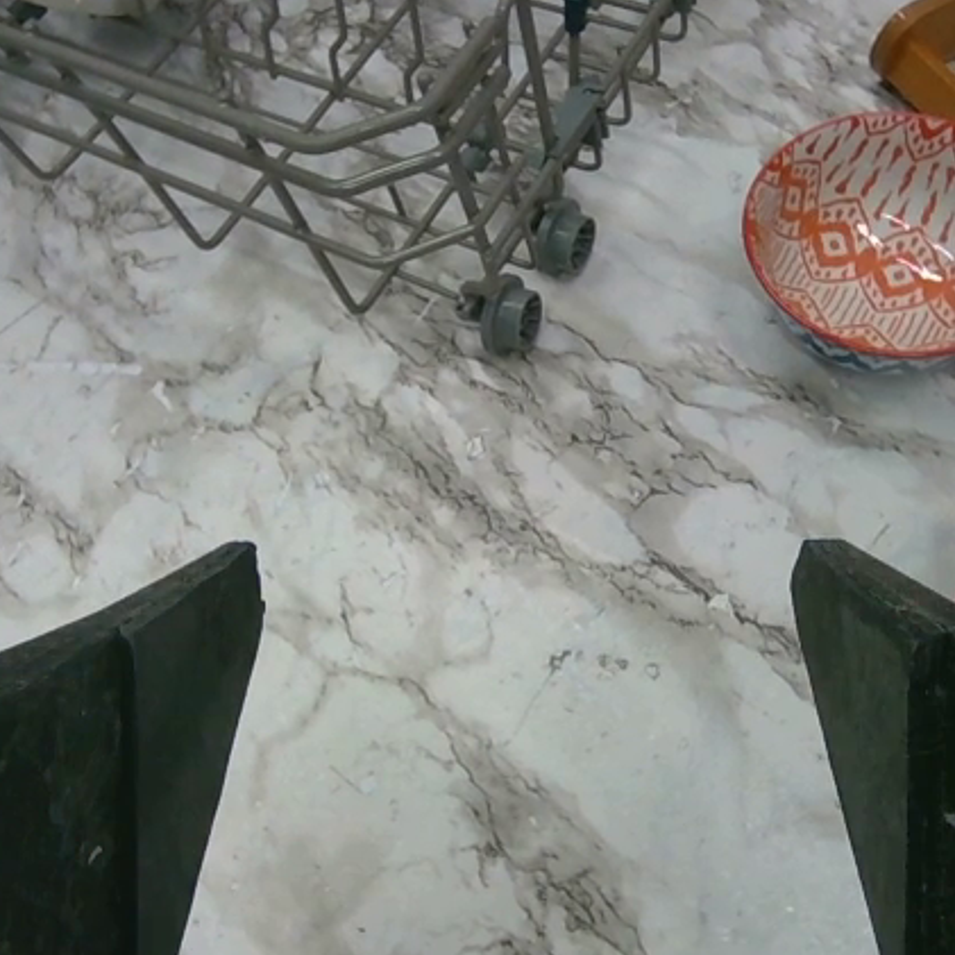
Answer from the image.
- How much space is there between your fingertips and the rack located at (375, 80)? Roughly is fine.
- ~421 mm
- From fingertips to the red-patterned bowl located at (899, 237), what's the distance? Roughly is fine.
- ~306 mm
